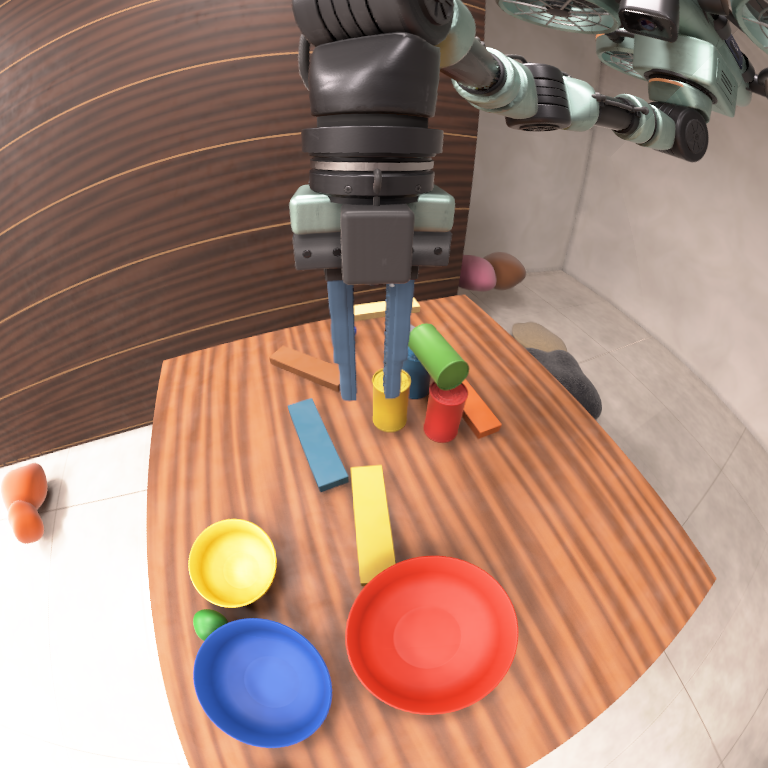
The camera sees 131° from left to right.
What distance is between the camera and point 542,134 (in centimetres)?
201.1

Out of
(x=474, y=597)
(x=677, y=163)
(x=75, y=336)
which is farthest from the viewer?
(x=677, y=163)

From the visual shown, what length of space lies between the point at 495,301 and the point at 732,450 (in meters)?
2.183

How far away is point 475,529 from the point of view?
418 mm

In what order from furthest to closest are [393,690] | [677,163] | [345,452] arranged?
[677,163] → [345,452] → [393,690]

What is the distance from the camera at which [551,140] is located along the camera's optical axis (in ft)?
6.784

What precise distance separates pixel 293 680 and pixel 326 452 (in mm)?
322

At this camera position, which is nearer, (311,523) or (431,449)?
(311,523)

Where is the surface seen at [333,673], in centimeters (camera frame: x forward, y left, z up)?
(27.7, 5.7, -32.6)

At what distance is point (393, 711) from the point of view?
0.800ft

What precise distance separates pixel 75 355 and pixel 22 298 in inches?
15.35

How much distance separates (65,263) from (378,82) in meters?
1.510

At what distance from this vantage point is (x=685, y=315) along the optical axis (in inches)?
75.91

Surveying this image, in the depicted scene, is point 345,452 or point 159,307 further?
point 159,307

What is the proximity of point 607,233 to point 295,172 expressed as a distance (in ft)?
9.359

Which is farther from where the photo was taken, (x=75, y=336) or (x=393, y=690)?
(x=75, y=336)

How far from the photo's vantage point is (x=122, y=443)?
55.49 inches

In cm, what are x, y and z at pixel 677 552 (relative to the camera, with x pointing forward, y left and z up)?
(34.8, -47.7, -27.4)

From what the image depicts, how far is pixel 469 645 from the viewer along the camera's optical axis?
29.4 cm

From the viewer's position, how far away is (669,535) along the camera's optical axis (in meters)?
0.373

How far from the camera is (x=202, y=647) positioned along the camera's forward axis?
0.794 feet

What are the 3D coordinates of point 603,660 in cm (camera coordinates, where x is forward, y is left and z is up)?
(25.8, -28.0, -35.3)

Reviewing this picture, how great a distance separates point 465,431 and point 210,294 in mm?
1199
